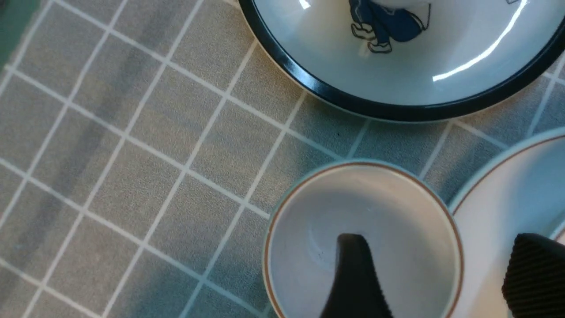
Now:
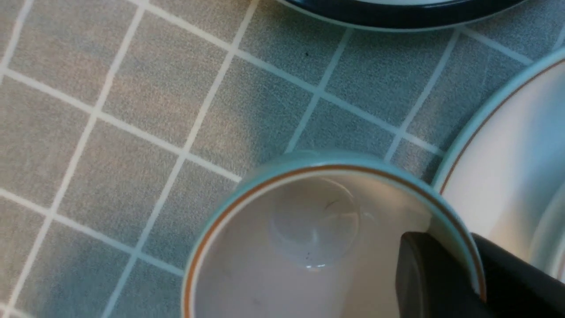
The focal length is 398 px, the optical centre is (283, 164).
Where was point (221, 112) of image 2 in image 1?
[274, 174]
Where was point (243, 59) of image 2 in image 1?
[292, 136]
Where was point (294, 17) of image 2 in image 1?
[330, 109]
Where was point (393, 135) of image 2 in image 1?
hidden
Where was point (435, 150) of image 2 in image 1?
hidden
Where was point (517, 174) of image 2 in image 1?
[499, 231]
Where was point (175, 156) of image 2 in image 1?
[238, 204]
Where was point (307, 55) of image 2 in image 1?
[338, 135]
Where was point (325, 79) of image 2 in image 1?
[351, 153]
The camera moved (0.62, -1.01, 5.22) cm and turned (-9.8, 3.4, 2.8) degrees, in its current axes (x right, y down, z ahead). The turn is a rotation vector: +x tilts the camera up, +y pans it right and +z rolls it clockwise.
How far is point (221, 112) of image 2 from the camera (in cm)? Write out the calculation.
In image 1: (274, 174)
Lens distortion: small
Without the rotation = (274, 174) rotated by (9.8, -3.4, -2.8) degrees = (249, 106)
Parallax in x = 249 - 221 = 28 px
Pixels from centre = 249 - 283 = -34 px
Depth = (focal length * move right - pixels from centre * move ahead) / parallax = (398 * 0.62 - (-34) * 5.22) / 28 = (246.76 - (-177.48)) / 28 = 424.24 / 28 = 15.2 cm
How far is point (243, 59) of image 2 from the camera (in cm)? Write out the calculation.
In image 1: (292, 136)
Lens distortion: small
Without the rotation = (292, 136) rotated by (9.8, -3.4, -2.8) degrees = (265, 66)
Parallax in x = 265 - 243 = 22 px
Pixels from centre = 265 - 283 = -18 px
Depth = (focal length * move right - pixels from centre * move ahead) / parallax = (398 * 0.62 - (-18) * 5.22) / 22 = (246.76 - (-93.96)) / 22 = 340.72 / 22 = 15.5 cm
